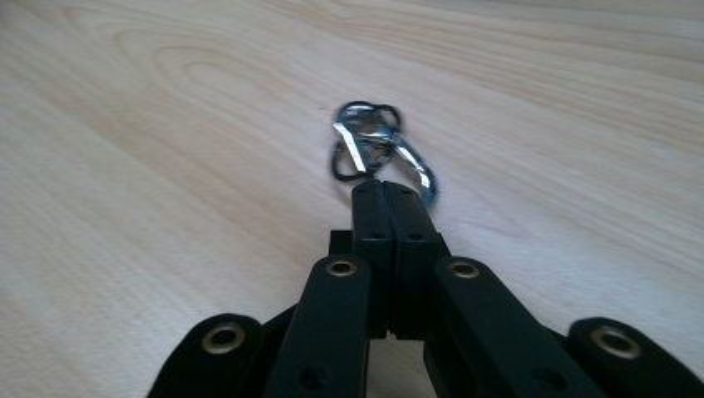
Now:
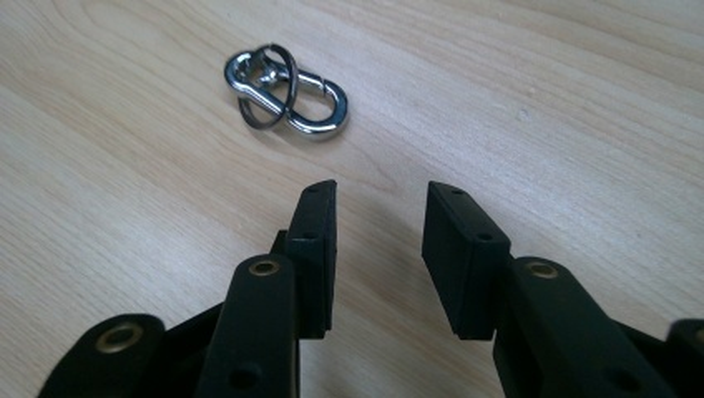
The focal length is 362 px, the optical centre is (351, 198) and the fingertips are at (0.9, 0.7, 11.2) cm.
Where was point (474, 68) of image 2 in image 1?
[588, 108]
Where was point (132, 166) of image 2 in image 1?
[219, 210]
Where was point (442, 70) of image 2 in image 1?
[552, 111]
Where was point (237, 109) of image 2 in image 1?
[331, 155]
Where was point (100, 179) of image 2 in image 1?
[184, 225]
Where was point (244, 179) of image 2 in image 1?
[343, 225]
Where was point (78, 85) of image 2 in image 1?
[172, 134]
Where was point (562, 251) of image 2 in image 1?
out of view
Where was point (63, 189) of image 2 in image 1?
[145, 235]
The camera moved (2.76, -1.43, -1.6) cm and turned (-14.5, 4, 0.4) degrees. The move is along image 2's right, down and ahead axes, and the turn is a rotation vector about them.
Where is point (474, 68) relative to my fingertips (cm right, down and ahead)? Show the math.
In image 1: (588, 108)
Lens distortion: small
Corrected for the turn = (588, 108) rotated by (14.5, -4, -0.4) degrees = (574, 7)
Disparity in x = 574 - 474 = 100 px
Pixels from centre = 574 - 351 = 223 px
Depth = (focal length · move right - pixels from centre · move ahead) / disparity = (362 · 2.76 - 223 · (-1.6)) / 100 = (999.12 - (-356.8)) / 100 = 1355.92 / 100 = 13.6 cm
Right of the camera = (x - centre x) · depth / focal length = (474 - 351) · 13.6 / 362 = 4.6 cm
Down from the camera = (y - centre y) · depth / focal length = (68 - 198) · 13.6 / 362 = -4.9 cm
From the fingertips = (right, down, depth) - fingertips = (4.6, -4.9, 13.6) - (0.9, 0.7, 11.2) = (3.7, -5.6, 2.4) cm
If I closed now, would that point be between the fingertips? no
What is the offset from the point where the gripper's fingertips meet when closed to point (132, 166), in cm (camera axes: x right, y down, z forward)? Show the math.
In image 1: (219, 210)
Lens distortion: small
Corrected for the turn = (219, 210) rotated by (14.5, -4, -0.4) degrees = (186, 117)
Disparity in x = 186 - 132 = 54 px
Pixels from centre = 186 - 351 = -165 px
Depth = (focal length · move right - pixels from centre · move ahead) / disparity = (362 · 2.76 - (-165) · (-1.6)) / 54 = (999.12 - 264) / 54 = 735.12 / 54 = 13.6 cm
Right of the camera = (x - centre x) · depth / focal length = (132 - 351) · 13.6 / 362 = -8.2 cm
Down from the camera = (y - centre y) · depth / focal length = (166 - 198) · 13.6 / 362 = -1.2 cm
From the fingertips = (right, down, depth) - fingertips = (-8.2, -1.2, 13.6) - (0.9, 0.7, 11.2) = (-9.1, -1.9, 2.4) cm
If I closed now, would that point be between the fingertips? no
